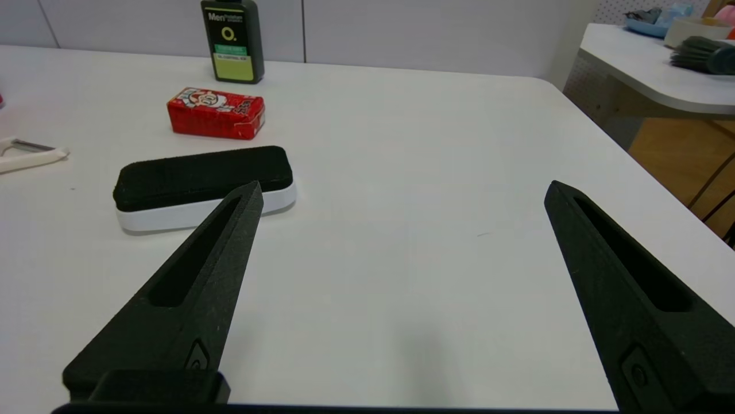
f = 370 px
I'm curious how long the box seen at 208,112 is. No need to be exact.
About 95 millimetres
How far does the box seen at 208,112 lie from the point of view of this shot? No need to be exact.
About 373 millimetres
